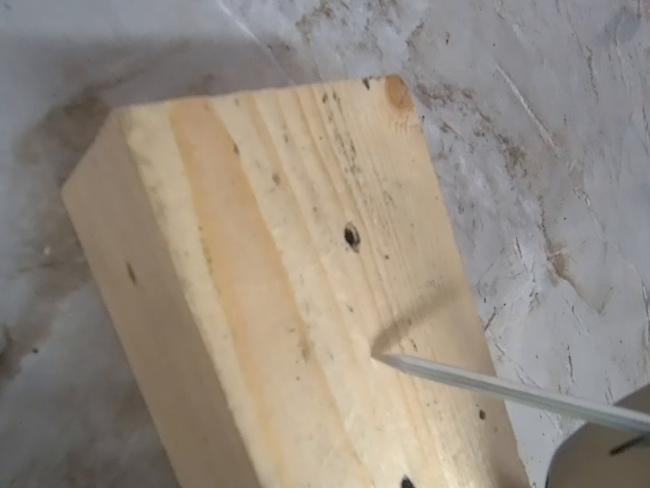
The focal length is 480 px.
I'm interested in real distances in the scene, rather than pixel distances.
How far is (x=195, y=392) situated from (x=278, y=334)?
0.018m

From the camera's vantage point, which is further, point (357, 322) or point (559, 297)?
point (559, 297)

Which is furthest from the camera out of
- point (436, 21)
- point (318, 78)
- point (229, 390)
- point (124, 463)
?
point (436, 21)

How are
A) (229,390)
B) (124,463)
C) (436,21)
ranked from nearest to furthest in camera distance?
(229,390) < (124,463) < (436,21)

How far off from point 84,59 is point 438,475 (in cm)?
11.9

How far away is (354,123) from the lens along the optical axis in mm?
112

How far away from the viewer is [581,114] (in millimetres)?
320

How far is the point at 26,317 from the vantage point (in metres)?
0.093

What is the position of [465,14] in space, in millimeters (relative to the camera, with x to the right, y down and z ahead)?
(63, -94, 241)

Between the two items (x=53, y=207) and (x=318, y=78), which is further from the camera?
(x=318, y=78)

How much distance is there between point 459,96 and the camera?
22.4cm

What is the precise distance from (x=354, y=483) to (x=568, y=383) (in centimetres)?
19.5

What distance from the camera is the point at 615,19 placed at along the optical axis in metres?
0.398

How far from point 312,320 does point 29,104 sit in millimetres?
72

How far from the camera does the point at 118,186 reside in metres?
0.083

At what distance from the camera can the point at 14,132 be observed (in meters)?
0.101

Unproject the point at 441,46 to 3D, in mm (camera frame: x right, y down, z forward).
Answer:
(49, -75, 222)

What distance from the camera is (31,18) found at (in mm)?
109

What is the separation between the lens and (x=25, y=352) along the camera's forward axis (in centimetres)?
9.2

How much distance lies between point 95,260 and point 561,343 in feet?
0.740

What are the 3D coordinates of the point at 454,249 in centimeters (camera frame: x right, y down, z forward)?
(3.3, 0.3, 12.8)

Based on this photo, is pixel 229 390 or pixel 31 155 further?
pixel 31 155

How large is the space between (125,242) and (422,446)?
7.3cm
